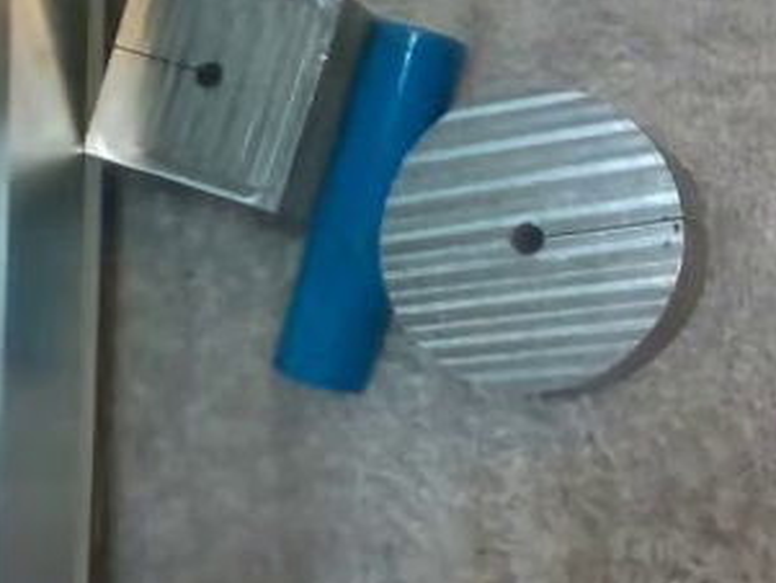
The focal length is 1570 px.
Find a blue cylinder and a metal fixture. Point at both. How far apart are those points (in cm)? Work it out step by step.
Blue cylinder: pixel (406, 76), depth ≈ 26.9 cm
Metal fixture: pixel (537, 241), depth ≈ 25.0 cm
Offset across the image ≈ 3.5 cm
Depth offset = 26.9 - 25.0 = 1.9 cm
Straight-line distance = √(offset across the image² + depth offset²) = √(3.5² + 1.9²) = 4.0 cm
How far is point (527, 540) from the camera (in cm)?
27.8
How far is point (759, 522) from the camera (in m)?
0.263
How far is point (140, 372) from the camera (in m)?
0.308
